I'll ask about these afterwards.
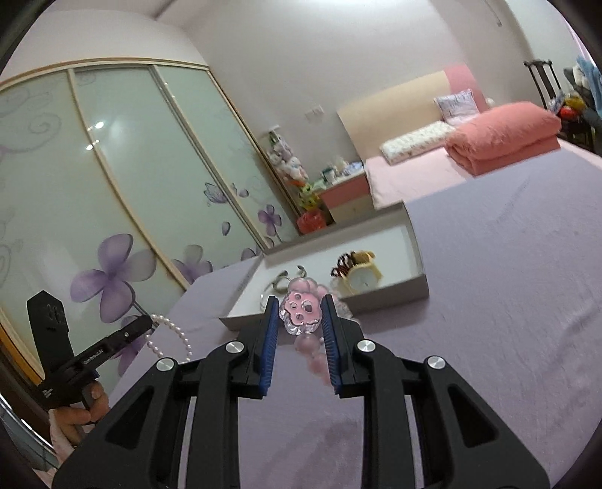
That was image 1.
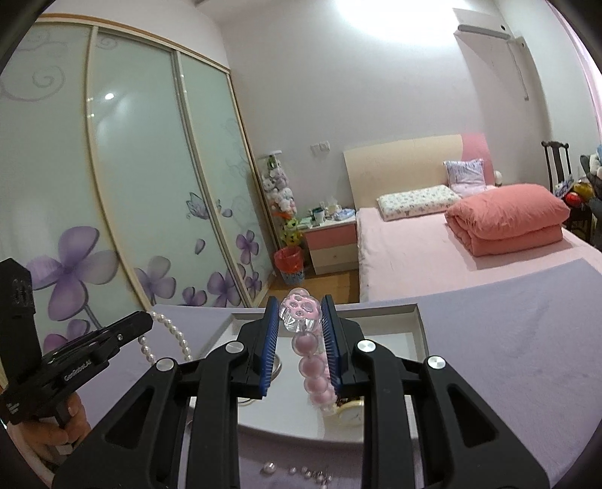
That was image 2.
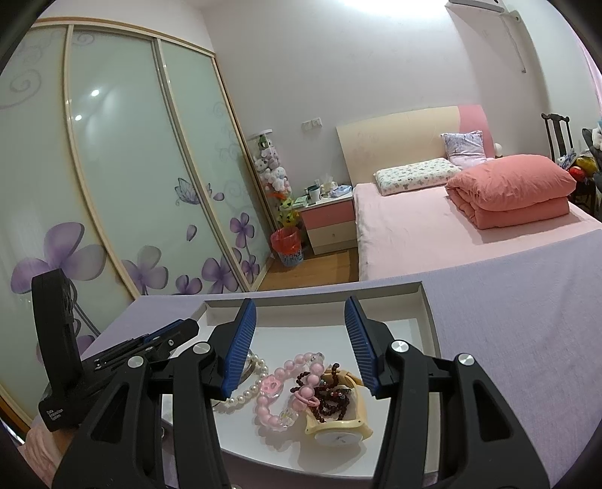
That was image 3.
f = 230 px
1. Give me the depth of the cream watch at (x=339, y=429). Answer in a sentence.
That's 120 millimetres.
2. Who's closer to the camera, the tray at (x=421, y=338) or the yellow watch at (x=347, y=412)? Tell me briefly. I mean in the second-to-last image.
The yellow watch.
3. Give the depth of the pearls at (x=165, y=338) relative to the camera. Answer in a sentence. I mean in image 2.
It's about 425 millimetres away.
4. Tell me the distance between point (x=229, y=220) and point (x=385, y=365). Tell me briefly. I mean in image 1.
Close to 1651 millimetres.
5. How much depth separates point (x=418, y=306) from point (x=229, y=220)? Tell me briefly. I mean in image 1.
By about 1384 millimetres.
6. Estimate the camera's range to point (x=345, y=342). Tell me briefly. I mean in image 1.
82 millimetres, roughly.
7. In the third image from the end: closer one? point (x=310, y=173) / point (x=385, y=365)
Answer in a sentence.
The nearer one is point (x=385, y=365).
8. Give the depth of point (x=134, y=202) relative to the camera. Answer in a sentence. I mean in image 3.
I'd say 937 millimetres.
